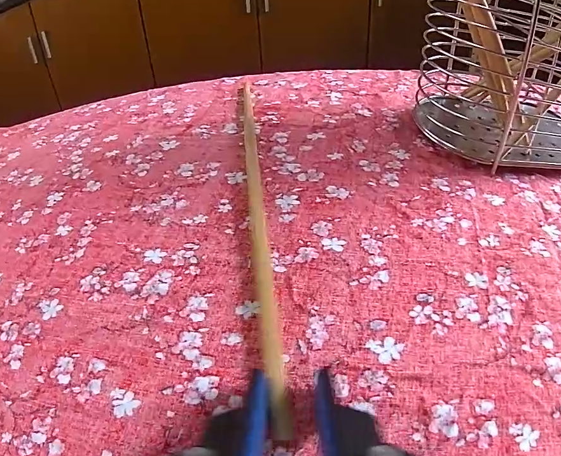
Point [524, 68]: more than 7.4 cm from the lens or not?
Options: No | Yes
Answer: Yes
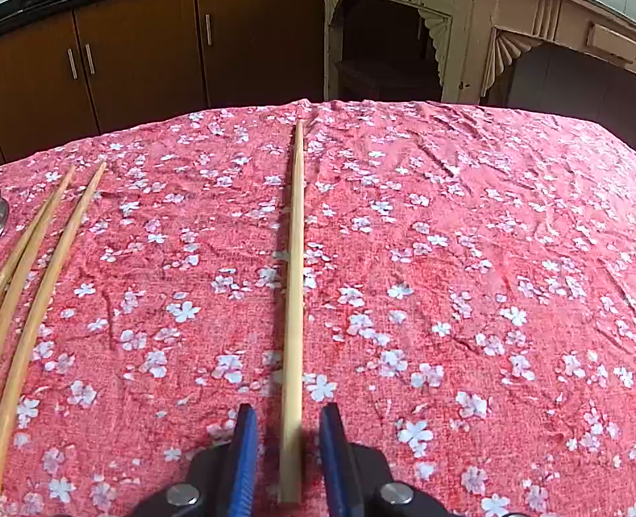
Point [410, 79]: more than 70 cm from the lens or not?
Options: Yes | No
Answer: Yes
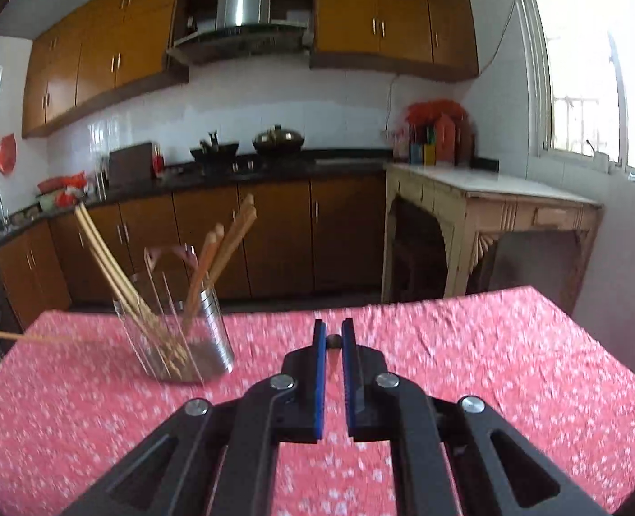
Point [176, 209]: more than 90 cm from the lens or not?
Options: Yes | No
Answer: Yes
